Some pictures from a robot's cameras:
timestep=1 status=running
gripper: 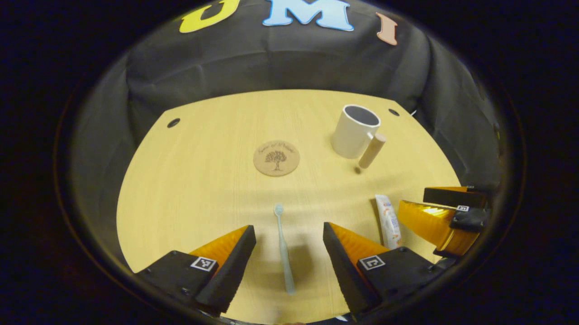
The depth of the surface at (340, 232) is 12 cm.
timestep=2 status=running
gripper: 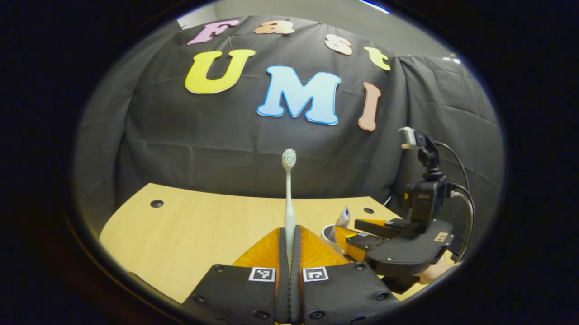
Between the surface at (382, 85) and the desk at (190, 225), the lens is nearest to the desk at (190, 225).
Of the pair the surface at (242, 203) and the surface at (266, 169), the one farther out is the surface at (266, 169).
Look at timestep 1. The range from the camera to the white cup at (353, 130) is 26 cm.
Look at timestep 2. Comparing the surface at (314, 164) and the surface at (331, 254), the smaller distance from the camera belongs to the surface at (331, 254).
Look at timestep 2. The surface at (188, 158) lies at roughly 61 cm from the camera.
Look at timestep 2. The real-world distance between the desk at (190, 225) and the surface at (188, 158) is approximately 43 cm.
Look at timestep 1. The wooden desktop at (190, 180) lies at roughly 26 cm from the camera.
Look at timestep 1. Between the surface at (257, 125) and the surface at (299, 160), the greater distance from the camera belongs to the surface at (257, 125).
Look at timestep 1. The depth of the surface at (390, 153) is 33 cm.
